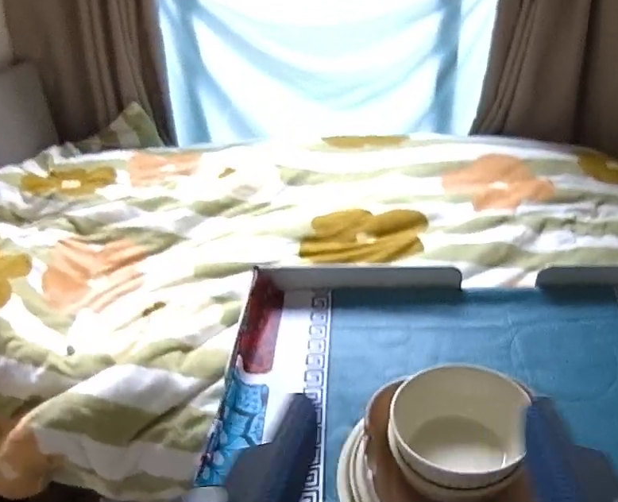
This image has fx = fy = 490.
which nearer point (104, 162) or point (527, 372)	point (527, 372)
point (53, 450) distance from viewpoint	0.72 meters
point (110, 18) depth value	1.53 meters
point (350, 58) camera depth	1.62 meters
